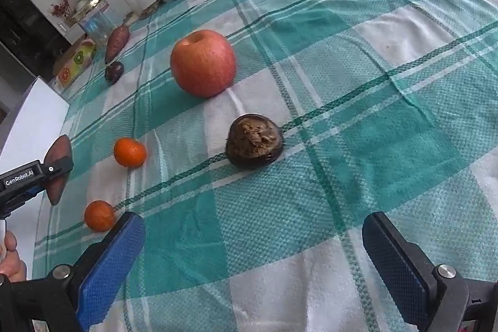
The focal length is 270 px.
Q: How far should the jaws open to grab the apple at 203,59? [centimetres] Digits only.
A: 6.3
Q: How wide is the dark fruit at 253,142, for grasping purposes? [centimetres] Digits only.
A: 4.0
Q: If you measured from the camera, would the apple at 203,59 or the dark fruit at 253,142 be closer?
A: dark fruit
Q: Give an estimate of the distance between the apple at 203,59 and the dark fruit at 253,142. [centimetres] Digits only.
A: 10.4
